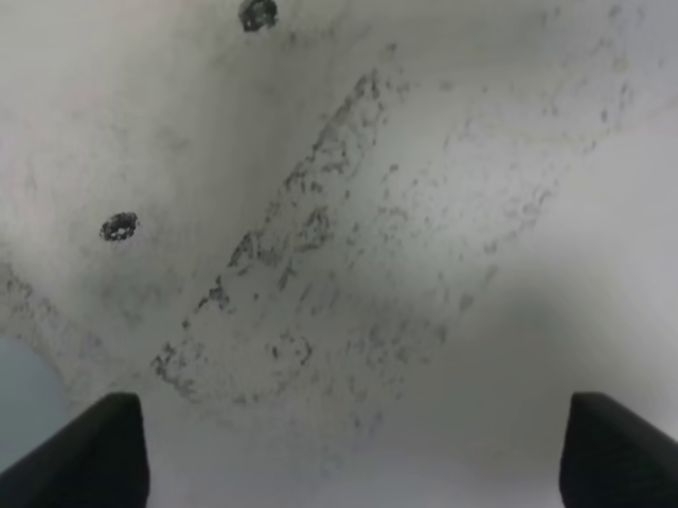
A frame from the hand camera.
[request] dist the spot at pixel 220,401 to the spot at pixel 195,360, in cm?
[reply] about 1.3 centimeters
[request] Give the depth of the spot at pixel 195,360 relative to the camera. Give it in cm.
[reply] about 17.6 centimeters
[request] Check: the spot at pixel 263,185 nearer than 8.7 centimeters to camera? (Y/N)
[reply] N
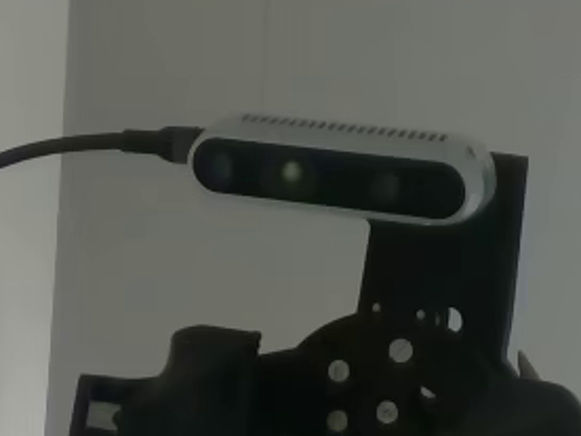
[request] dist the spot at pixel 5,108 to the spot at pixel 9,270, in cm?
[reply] about 8.8 centimeters
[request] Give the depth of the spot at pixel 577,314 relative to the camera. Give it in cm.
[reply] about 85.4 centimeters
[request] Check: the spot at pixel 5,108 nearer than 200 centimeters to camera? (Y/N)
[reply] Y
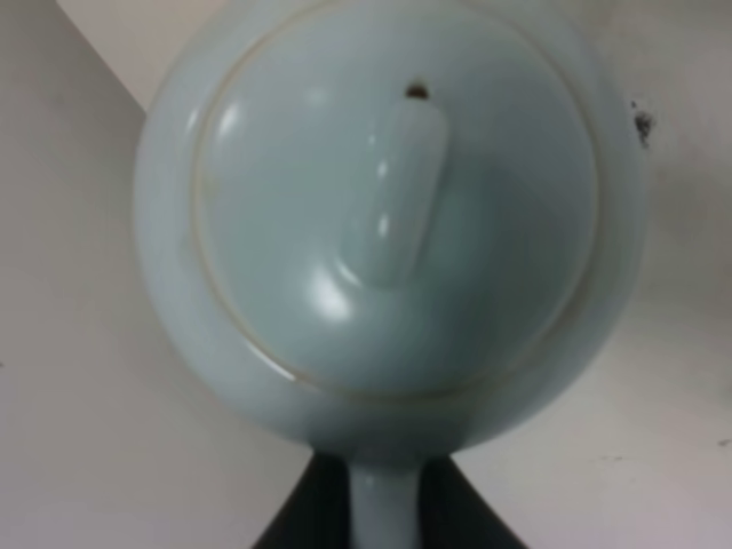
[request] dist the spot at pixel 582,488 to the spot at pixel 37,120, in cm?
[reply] about 30.5 centimeters
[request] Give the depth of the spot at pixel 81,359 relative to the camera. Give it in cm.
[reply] about 32.1 centimeters
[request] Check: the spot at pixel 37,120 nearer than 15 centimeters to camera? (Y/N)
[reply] N
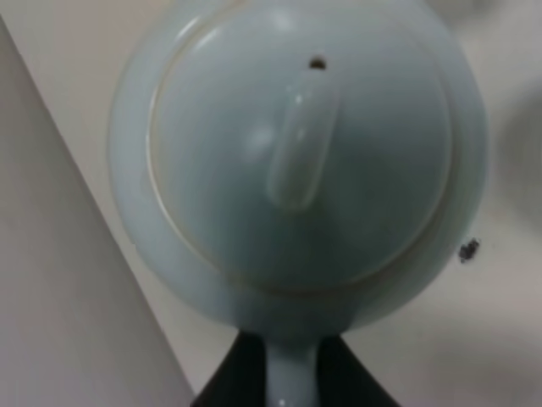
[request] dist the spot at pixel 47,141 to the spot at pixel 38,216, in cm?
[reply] about 5.5 centimeters
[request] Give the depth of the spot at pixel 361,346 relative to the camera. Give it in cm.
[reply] about 23.4 centimeters
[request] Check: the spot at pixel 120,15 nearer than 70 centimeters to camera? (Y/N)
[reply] Y
